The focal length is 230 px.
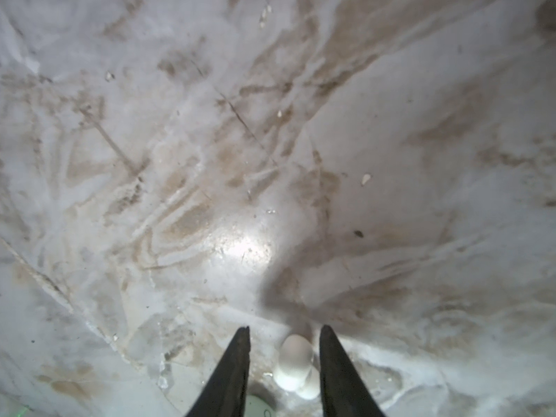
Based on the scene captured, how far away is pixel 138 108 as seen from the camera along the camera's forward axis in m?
0.093

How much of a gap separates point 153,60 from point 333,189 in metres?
0.079

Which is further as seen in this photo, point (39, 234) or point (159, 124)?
point (39, 234)

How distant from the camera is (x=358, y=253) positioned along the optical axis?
0.289 ft

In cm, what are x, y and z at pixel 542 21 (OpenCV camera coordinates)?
(7.0, -4.6, 5.9)

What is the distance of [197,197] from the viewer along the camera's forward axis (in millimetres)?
98

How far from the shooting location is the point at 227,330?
0.114 m

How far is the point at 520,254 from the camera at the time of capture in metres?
0.075

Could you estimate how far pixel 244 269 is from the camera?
0.335 feet

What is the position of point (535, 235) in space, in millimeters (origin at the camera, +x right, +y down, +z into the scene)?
(83, 8, 73)

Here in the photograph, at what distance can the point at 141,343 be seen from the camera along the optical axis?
0.432 feet

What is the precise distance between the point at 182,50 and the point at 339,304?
108 millimetres

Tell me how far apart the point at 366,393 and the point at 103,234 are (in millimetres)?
125

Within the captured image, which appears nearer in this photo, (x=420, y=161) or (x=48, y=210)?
(x=420, y=161)

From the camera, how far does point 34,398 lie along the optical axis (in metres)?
0.176

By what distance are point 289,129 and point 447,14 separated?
5.3 cm

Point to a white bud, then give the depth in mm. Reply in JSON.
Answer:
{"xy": [295, 355], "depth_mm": 98}
